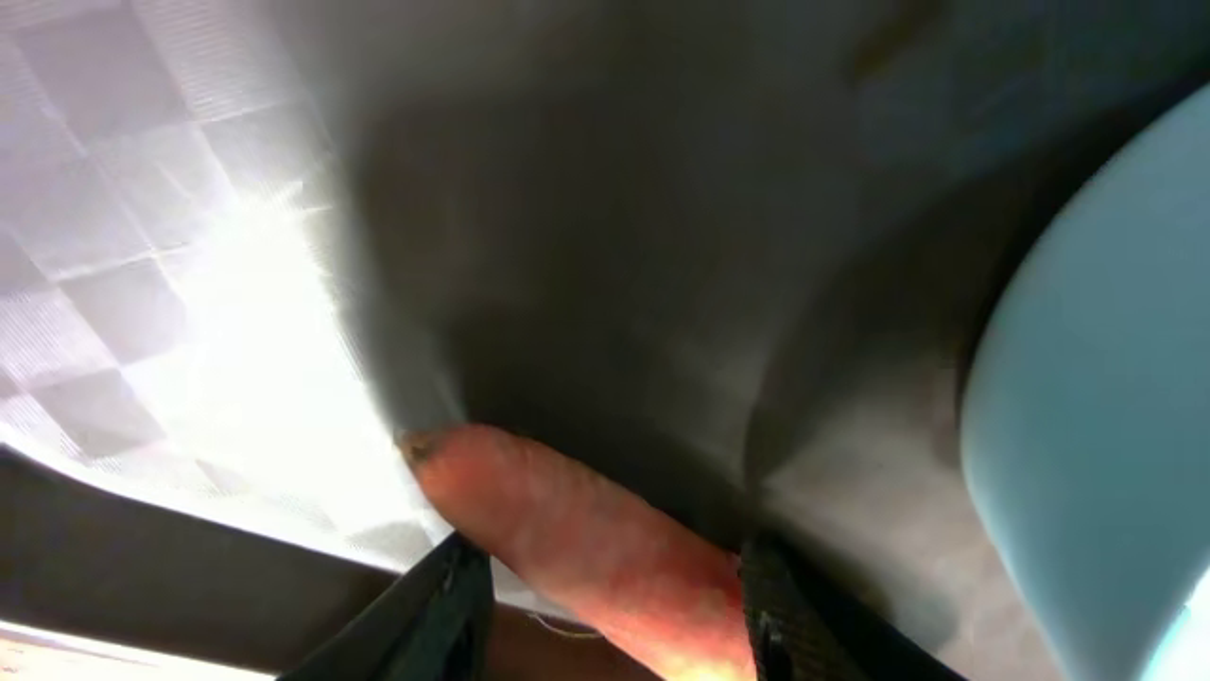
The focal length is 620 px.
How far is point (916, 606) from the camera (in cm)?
13.2
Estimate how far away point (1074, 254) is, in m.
0.080
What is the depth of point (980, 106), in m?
0.079
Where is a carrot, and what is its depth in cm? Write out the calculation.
Pixel: (607, 557)
Opposite edges: (553, 601), (622, 488)
Size in the image = sqrt((622 - 553)^2 + (601 - 488)^2) = 132 px
True size ≈ 1.9 cm
Distance from the camera = focal length * true size / size in the image = 620 * 1.9 / 132 = 8.9 cm
